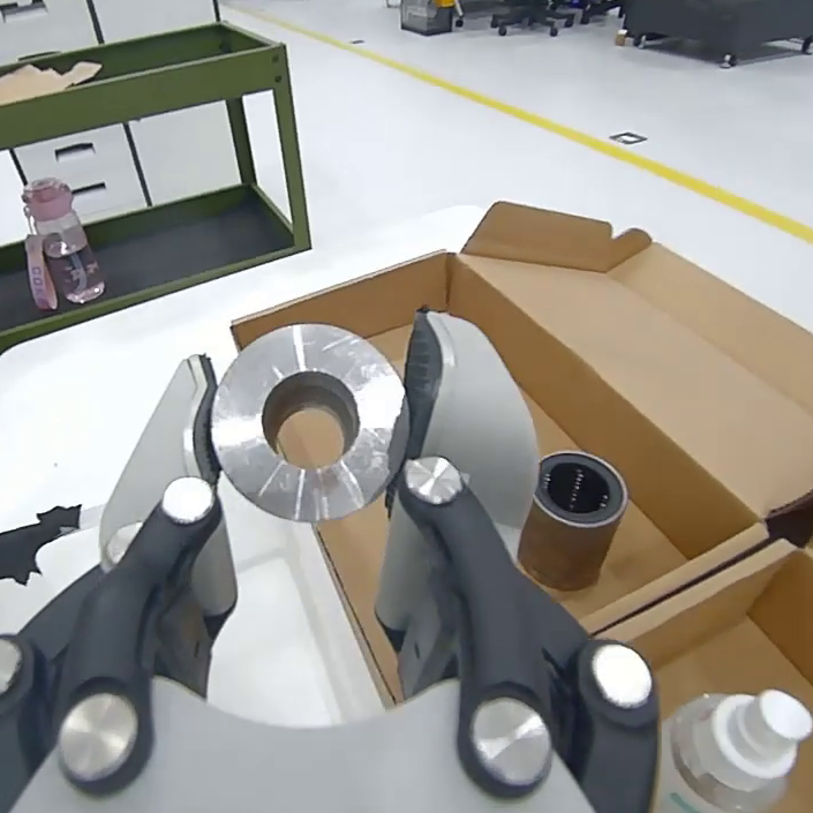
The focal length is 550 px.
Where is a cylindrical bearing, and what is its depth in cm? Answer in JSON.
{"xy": [305, 367], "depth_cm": 11.0}
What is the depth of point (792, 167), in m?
1.997
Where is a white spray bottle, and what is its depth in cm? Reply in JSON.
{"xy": [730, 751], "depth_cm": 16.6}
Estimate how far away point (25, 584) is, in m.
0.306
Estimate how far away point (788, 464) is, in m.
0.321
